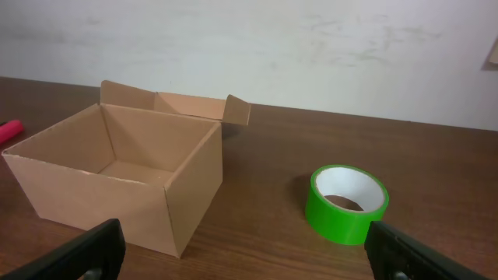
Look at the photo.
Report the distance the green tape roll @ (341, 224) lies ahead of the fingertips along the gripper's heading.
Around 14 centimeters

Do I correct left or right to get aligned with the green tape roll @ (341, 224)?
Right

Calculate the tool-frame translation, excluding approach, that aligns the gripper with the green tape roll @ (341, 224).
Right 10 centimeters, down 13 centimeters

